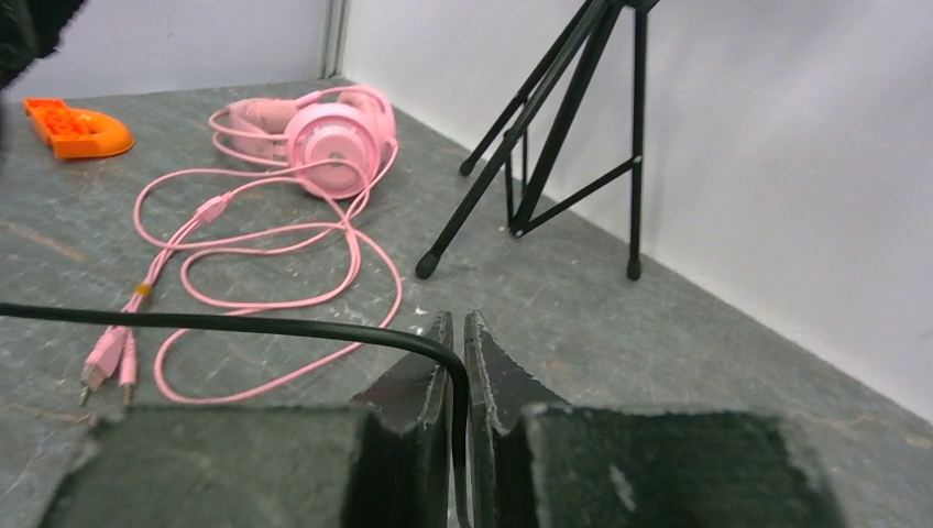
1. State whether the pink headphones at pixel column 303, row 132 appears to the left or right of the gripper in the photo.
left
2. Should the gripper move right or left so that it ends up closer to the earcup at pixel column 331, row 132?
left
